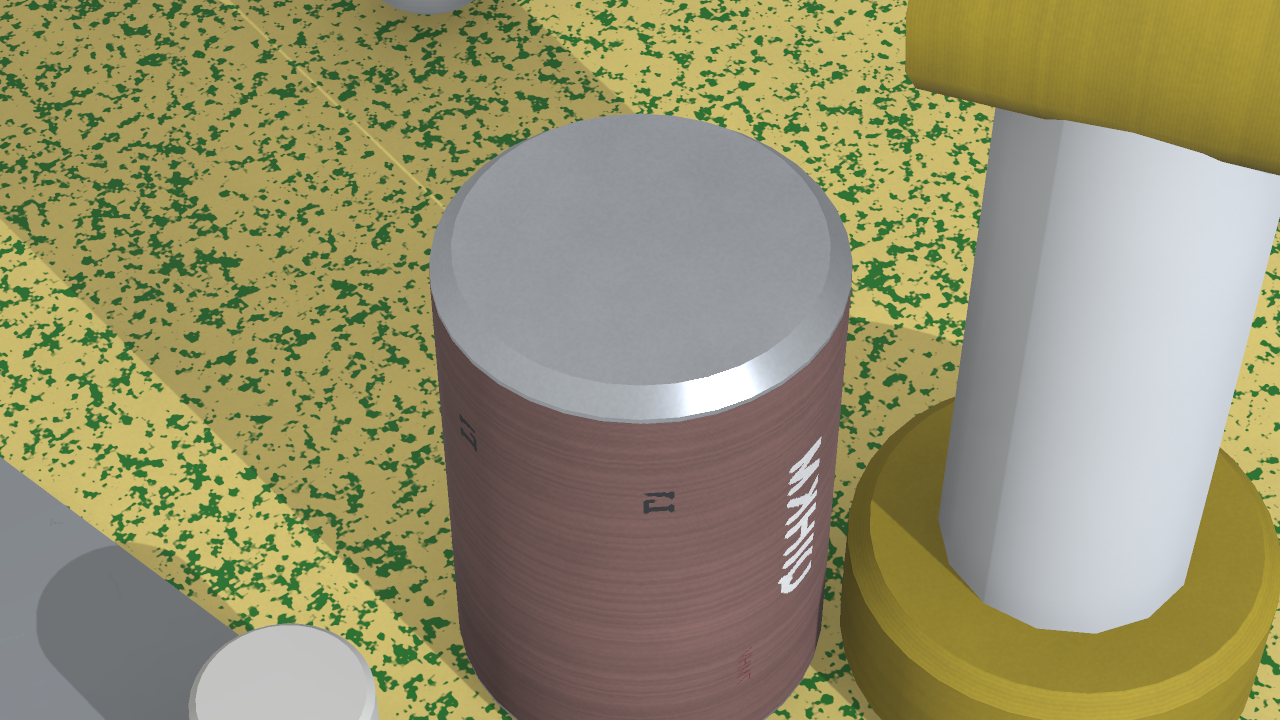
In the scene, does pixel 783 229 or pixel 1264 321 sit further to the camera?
pixel 1264 321

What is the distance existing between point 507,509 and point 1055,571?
101mm

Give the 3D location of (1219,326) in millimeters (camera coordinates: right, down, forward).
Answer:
(96, -6, 429)

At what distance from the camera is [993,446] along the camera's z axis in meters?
0.463

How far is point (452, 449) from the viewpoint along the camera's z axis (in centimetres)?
47.0

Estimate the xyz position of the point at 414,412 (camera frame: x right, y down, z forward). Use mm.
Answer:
(-50, 12, 570)

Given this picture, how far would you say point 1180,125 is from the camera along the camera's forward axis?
38.3 centimetres

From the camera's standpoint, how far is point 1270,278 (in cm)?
59.7

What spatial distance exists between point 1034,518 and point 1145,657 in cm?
3.9

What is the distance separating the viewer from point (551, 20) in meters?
0.657

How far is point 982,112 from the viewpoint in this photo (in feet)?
2.082

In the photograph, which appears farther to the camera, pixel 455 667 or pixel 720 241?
pixel 455 667

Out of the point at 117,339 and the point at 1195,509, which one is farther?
the point at 117,339

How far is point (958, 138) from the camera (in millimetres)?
628

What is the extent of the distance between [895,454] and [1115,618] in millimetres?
57

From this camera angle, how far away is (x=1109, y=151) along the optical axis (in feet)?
1.307

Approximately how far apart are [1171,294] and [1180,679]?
3.75 inches

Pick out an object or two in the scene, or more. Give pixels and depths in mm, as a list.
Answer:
- can [640, 418]: 429 mm
